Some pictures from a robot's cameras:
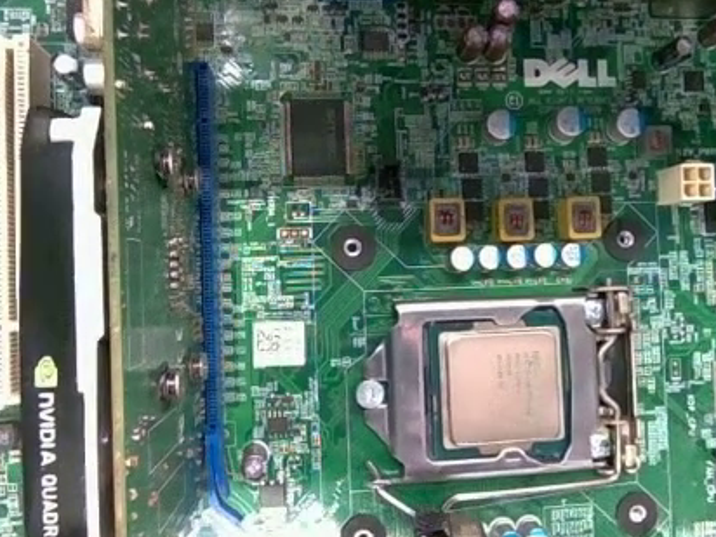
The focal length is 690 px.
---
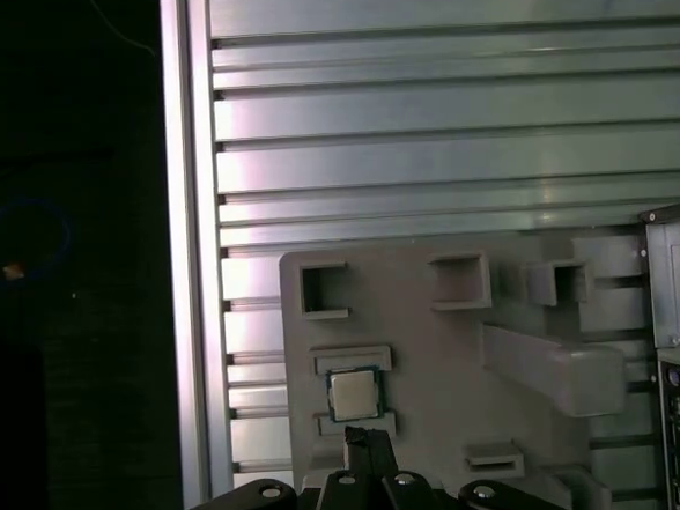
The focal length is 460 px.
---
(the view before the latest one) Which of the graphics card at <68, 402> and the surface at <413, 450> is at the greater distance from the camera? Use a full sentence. Of the graphics card at <68, 402> and the surface at <413, 450>, the more distant from the viewpoint is the surface at <413, 450>.
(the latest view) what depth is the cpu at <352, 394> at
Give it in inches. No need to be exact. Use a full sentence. The camera depth at the cpu at <352, 394> is 12in.
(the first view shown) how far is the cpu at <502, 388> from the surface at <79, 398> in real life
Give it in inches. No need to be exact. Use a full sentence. The straight-line distance between the surface at <79, 398> and the cpu at <502, 388> is 4in.
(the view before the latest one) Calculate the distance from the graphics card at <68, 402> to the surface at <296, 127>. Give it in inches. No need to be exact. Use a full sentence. The distance separating the graphics card at <68, 402> and the surface at <296, 127> is roughly 4in.
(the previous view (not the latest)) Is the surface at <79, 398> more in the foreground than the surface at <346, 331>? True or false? True.
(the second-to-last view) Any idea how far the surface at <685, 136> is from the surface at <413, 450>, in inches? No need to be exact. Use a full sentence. In the real scene, the surface at <685, 136> and the surface at <413, 450> are separated by 5in, point to point.
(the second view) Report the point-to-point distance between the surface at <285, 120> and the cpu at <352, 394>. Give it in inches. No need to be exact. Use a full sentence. The estimated distance from the cpu at <352, 394> to the surface at <285, 120> is 8in.
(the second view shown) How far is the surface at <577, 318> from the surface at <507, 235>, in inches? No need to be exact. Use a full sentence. distance from the surface at <577, 318> to the surface at <507, 235> is roughly 3in
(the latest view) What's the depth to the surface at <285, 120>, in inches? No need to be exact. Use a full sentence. Relative to the camera, the surface at <285, 120> sits at a depth of 14in.
